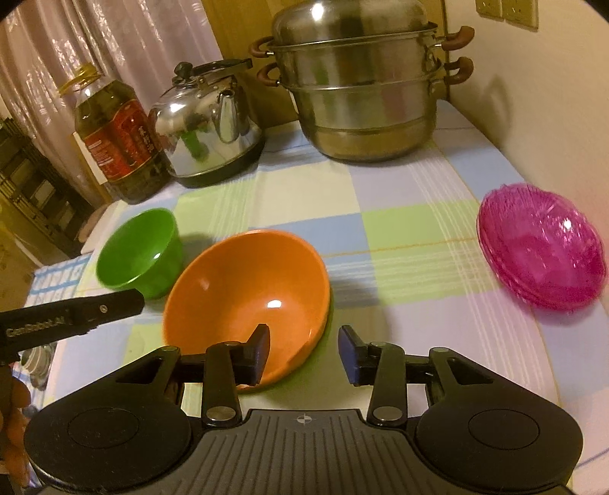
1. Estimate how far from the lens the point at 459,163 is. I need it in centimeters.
About 40.3cm
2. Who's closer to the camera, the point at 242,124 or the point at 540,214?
The point at 540,214
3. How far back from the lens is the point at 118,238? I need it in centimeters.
About 39.2cm
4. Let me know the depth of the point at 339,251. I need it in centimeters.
About 35.4cm
